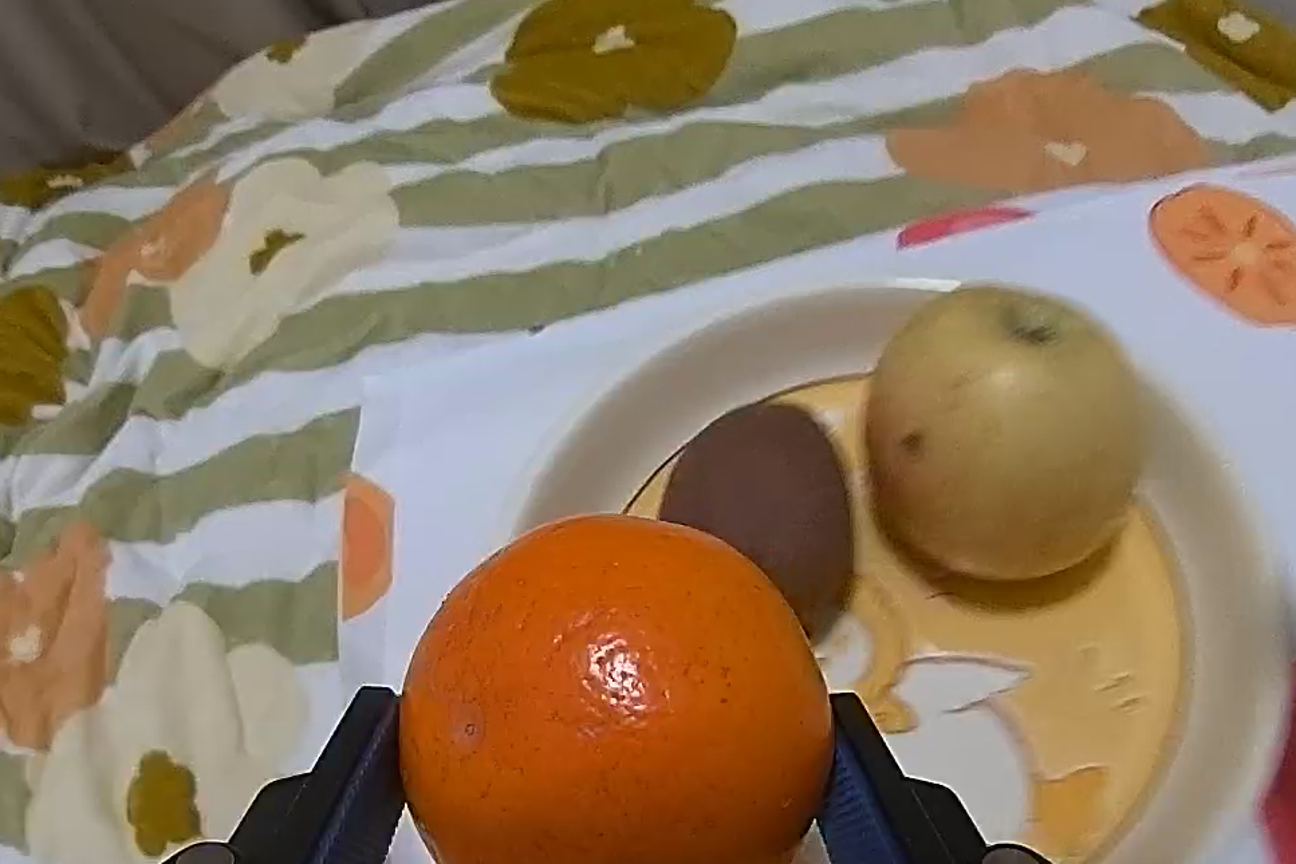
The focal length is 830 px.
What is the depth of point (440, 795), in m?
0.094
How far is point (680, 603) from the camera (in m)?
0.095
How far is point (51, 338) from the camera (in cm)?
74.4
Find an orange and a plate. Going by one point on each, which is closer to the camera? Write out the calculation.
Orange: pixel (614, 705), depth: about 8.8 cm
Plate: pixel (1098, 711), depth: about 16.8 cm
Comparison: 8.8 < 16.8
Closer to the camera: orange
